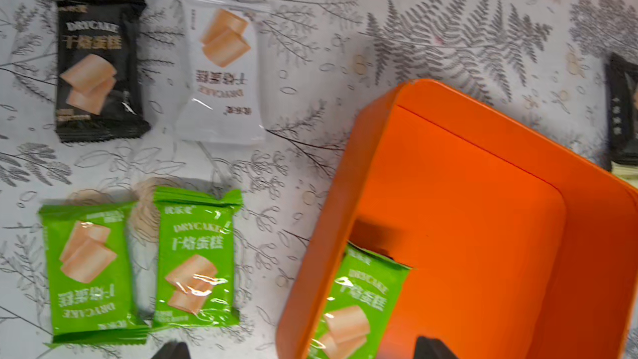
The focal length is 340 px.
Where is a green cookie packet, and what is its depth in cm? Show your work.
Position in the image: (96, 316)
Endpoints: (86, 206), (101, 343)
Apparent size = sqrt((101 - 86)**2 + (343 - 206)**2) = 138 px
Actual size ~ 7.4 cm
Distance from the camera = focal length * actual size / apparent size = 340 * 7.4 / 138 = 18.2 cm
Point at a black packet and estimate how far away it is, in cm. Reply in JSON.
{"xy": [99, 22], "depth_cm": 19.6}
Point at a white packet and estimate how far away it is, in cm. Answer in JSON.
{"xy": [219, 115], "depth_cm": 20.9}
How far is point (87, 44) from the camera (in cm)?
19.6
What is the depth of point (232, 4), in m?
0.219
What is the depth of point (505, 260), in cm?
25.1
